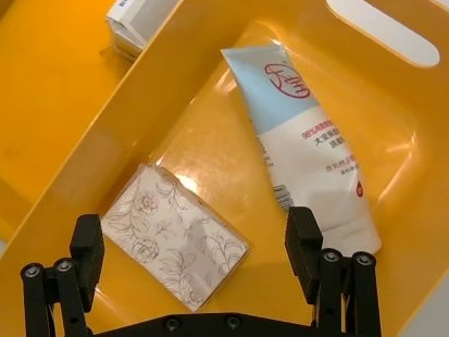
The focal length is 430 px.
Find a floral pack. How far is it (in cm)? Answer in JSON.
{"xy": [173, 238], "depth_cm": 31.6}
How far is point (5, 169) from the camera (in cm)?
37.2
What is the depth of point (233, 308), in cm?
32.9
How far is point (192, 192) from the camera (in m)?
0.328
